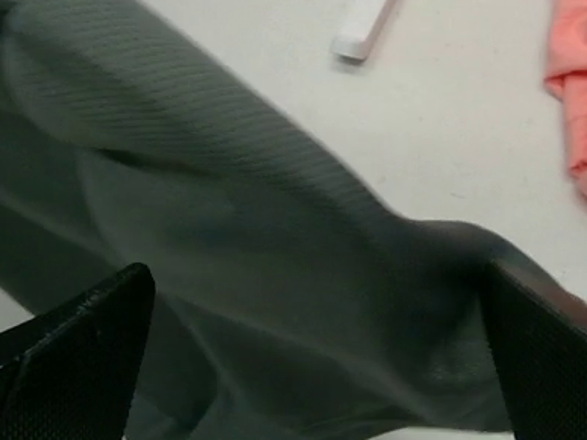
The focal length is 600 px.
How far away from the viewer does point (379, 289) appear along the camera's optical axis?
0.134 meters

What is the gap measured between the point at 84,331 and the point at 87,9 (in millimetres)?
59

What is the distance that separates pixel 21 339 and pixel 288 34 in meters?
0.541

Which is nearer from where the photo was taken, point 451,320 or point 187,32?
point 451,320

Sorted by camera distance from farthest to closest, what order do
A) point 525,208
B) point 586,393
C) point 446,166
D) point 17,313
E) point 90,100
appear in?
point 17,313
point 446,166
point 525,208
point 90,100
point 586,393

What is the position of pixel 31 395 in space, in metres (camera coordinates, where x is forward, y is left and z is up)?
(0.091, 0.039, -0.026)

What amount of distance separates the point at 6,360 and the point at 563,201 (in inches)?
16.63

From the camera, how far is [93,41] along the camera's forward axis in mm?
108

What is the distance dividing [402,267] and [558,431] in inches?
1.79

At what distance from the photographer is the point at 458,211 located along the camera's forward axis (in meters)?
0.456

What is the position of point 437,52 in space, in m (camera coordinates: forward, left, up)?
(0.532, -0.132, 0.153)

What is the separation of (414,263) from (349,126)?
0.402 metres

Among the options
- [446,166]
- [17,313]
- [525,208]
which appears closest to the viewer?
[525,208]

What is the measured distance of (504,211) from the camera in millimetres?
445

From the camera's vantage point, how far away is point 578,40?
1.519 ft

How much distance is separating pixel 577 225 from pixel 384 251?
350 mm

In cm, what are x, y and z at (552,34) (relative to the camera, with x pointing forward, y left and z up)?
(47.9, -21.6, 15.5)

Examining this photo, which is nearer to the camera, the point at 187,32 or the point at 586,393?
the point at 586,393

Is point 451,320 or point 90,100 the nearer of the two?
point 90,100

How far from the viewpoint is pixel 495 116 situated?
0.484 m

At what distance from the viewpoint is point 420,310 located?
0.142 meters

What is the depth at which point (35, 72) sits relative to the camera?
0.115 meters

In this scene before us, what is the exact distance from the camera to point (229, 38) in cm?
62.1
